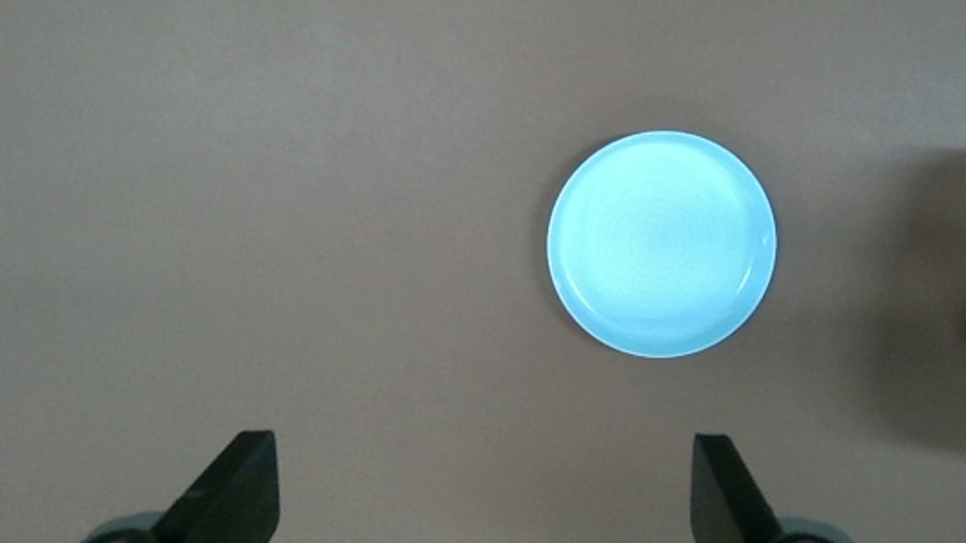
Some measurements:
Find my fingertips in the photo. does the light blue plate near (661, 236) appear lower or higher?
higher
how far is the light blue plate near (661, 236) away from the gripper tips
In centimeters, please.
44.1cm
